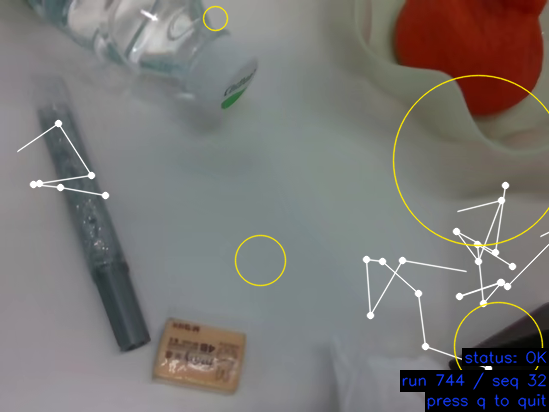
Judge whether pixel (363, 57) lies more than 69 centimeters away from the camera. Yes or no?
no

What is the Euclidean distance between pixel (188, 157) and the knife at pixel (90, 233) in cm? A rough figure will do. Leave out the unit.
6

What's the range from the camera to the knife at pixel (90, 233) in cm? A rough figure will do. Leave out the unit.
21

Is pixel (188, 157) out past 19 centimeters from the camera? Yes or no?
yes

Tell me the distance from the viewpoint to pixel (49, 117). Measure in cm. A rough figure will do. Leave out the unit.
23

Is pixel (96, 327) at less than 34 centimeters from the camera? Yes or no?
yes

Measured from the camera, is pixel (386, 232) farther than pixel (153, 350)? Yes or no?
yes

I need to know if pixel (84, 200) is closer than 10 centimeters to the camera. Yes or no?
no

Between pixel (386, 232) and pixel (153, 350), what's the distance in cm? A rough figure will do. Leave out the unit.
12

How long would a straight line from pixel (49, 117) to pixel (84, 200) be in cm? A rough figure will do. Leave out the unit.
5

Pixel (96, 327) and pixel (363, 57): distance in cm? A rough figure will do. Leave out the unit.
20

